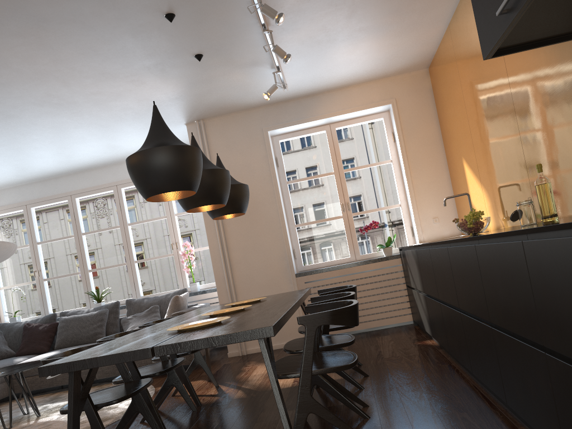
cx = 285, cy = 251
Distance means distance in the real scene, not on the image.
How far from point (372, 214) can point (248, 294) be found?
50824mm

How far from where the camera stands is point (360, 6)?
151 inches

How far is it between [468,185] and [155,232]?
60168mm

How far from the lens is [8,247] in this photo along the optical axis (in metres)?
4.74

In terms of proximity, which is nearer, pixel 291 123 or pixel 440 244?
pixel 440 244

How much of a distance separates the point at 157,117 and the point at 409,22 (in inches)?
105

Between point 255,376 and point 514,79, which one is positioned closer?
point 514,79

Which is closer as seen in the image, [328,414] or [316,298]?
[328,414]

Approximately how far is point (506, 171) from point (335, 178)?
240 cm

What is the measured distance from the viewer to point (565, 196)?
2888 mm

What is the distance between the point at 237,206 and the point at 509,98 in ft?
7.00

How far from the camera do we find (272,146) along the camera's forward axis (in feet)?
19.3

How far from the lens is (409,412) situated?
8.91ft

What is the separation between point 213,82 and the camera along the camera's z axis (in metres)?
4.77

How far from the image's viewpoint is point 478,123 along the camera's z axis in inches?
165

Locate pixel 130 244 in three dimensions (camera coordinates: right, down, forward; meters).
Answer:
(-2.16, -0.10, 6.88)

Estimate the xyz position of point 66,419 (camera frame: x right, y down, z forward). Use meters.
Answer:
(-1.81, 1.39, 4.07)

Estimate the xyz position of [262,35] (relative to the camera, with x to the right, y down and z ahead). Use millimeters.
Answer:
(-192, -1751, 4000)

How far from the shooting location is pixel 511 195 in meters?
3.73

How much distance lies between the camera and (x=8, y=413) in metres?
4.82

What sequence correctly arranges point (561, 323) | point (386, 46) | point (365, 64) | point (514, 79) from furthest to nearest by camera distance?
point (365, 64)
point (386, 46)
point (514, 79)
point (561, 323)

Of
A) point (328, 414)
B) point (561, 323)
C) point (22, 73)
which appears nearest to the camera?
point (561, 323)

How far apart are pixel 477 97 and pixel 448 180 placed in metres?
1.52
